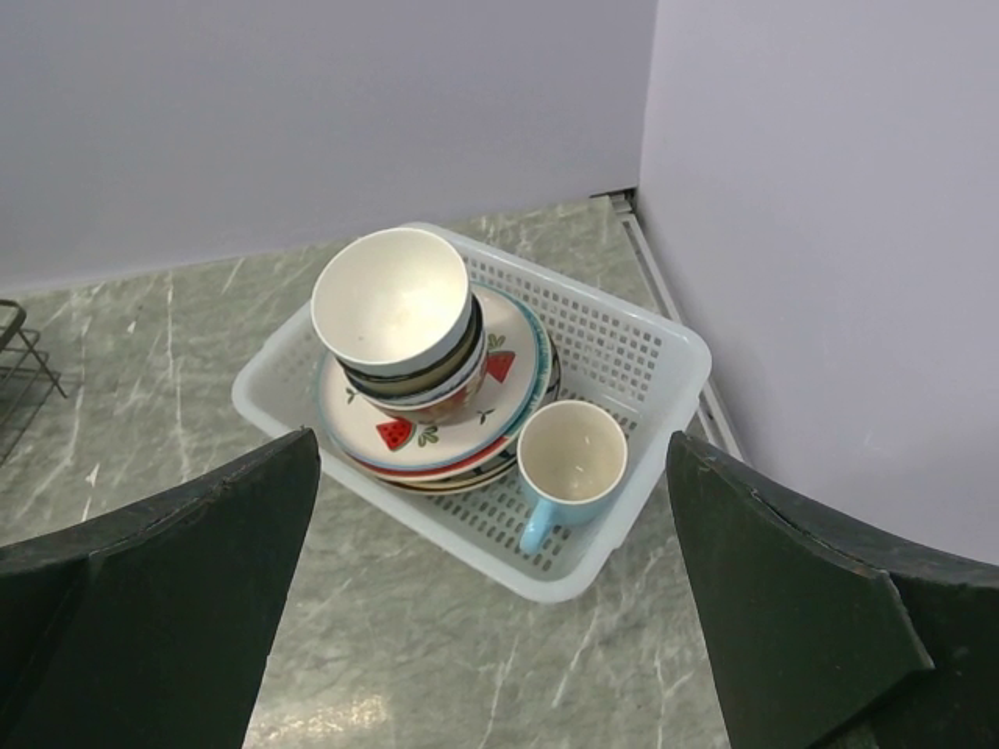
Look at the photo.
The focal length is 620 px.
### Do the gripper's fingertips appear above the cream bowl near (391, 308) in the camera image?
Nope.

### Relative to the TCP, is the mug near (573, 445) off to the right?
yep

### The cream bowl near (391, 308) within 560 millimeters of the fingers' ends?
yep

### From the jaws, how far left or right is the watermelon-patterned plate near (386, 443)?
Approximately 4.1 inches to the left.

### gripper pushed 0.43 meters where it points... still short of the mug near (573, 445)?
nope

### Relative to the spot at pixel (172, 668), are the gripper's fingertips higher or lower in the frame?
In the frame, the gripper's fingertips appear higher than the spot at pixel (172, 668).

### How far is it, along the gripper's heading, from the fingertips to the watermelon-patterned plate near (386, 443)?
Around 8.1 inches forward.

